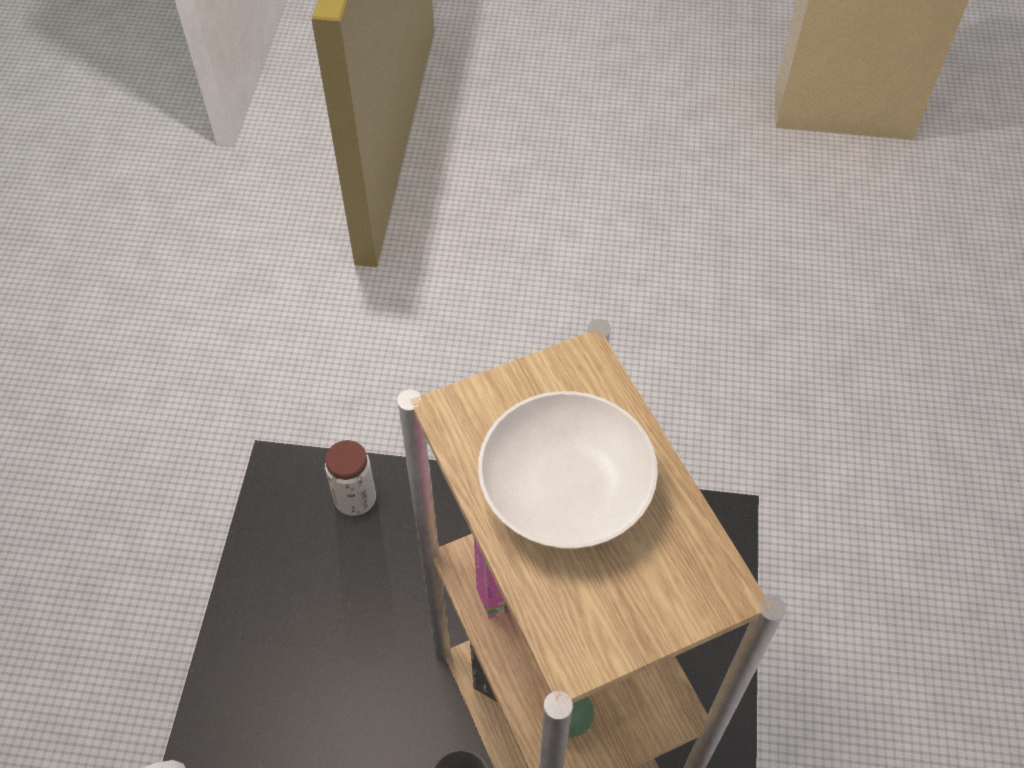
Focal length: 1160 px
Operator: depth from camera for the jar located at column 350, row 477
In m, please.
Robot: 1.60
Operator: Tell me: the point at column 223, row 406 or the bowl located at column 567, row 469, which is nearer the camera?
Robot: bowl located at column 567, row 469
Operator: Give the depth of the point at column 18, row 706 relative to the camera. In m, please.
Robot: 2.29
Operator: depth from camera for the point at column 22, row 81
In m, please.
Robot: 3.28
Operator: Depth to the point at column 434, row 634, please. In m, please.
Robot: 1.49
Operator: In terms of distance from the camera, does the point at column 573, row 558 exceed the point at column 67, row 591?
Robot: No.
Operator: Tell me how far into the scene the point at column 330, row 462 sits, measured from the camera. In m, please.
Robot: 1.60
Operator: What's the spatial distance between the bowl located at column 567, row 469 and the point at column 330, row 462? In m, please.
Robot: 0.67
